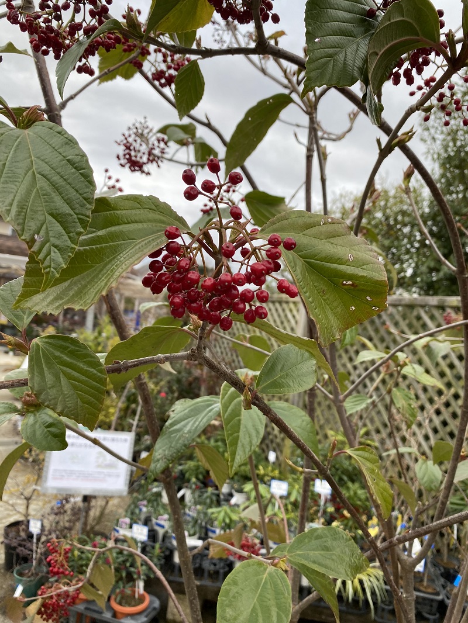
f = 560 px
(1) What depth does the camera see the green leaf near (x=103, y=252) at?
Solution: The green leaf near (x=103, y=252) sits about 0.320 metres away.
(2) Checking: how far is the red berry cluster near (x=229, y=279) from my camera right now?
Solution: Its depth is about 0.314 metres.
(3) Does the surface at (x=126, y=201) fall at a range of less than 0.56 metres from the camera?
Solution: yep
(4) depth of the surface at (x=313, y=66)
Solution: It's roughly 0.364 metres from the lens.
